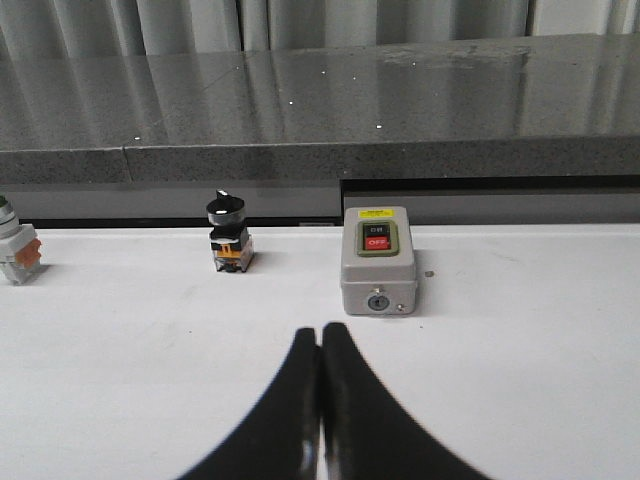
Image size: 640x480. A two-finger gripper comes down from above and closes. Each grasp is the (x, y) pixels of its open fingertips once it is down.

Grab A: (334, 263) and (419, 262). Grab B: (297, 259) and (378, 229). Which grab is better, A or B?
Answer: A

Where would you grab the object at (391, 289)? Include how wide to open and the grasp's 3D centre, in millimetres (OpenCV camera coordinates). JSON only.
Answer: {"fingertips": [[330, 263], [423, 262]], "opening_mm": 78, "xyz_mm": [51, 30, 421]}

